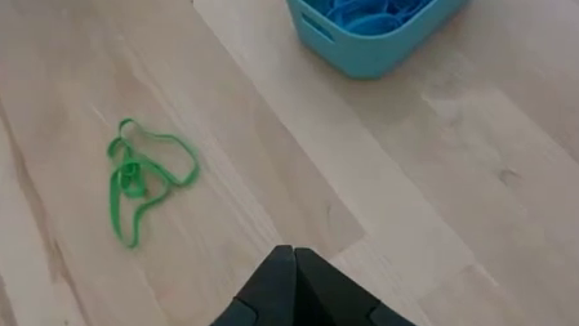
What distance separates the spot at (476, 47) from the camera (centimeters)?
33.0 centimeters

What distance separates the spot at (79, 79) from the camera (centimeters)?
34.9 centimeters

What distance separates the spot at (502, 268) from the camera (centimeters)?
26.2 centimeters

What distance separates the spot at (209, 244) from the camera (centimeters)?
28.1 centimeters

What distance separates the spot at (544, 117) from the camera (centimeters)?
30.2 centimeters

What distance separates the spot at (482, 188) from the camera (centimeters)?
28.4 centimeters

